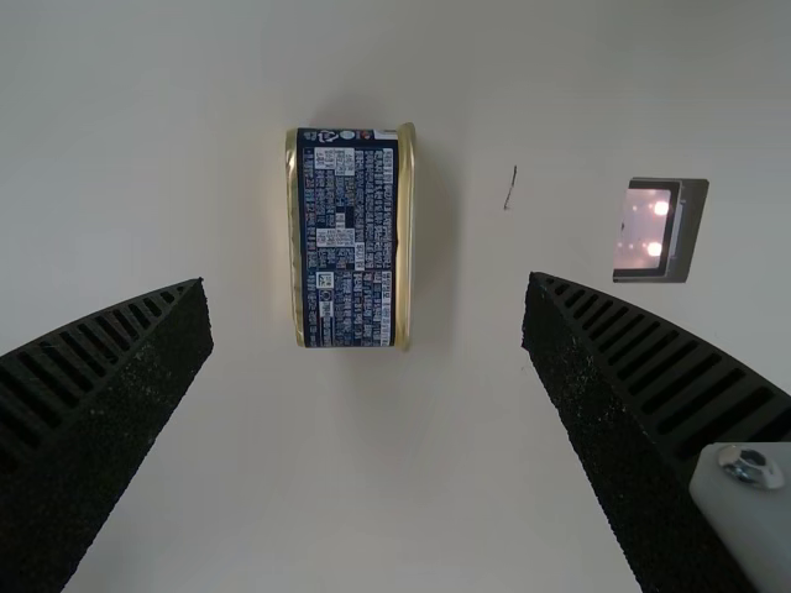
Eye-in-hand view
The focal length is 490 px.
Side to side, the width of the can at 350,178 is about 4.9 centimetres.
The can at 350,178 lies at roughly 19.0 centimetres from the camera.
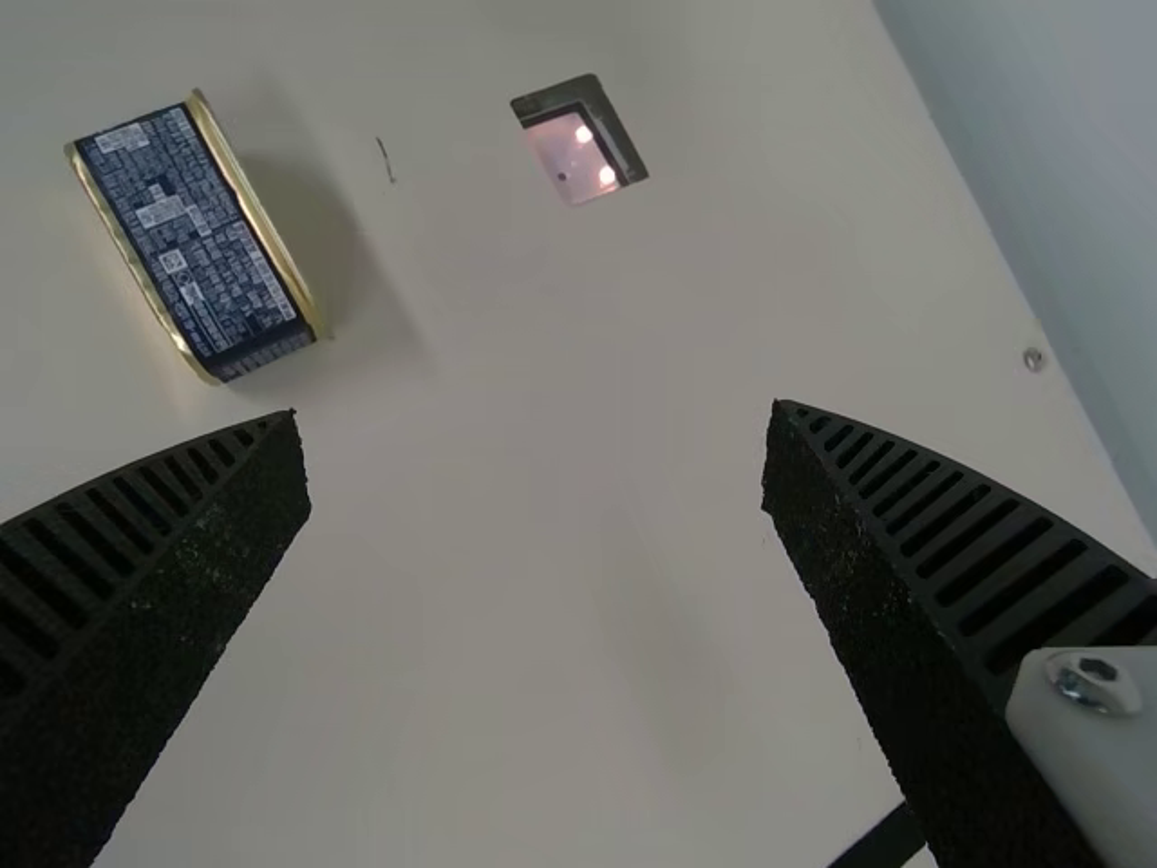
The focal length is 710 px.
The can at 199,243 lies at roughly 25.2 centimetres from the camera.
